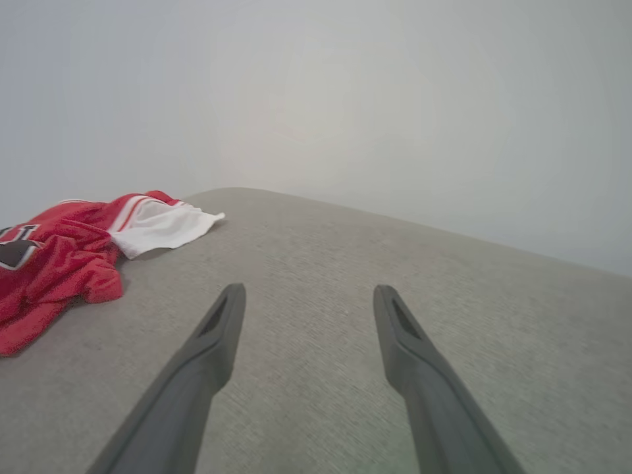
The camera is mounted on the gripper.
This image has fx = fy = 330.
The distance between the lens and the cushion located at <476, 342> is 19.9 centimetres.
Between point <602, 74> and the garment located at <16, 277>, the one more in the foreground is the garment located at <16, 277>.
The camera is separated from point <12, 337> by 24.8 centimetres.
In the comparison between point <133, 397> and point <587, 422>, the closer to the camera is point <587, 422>.
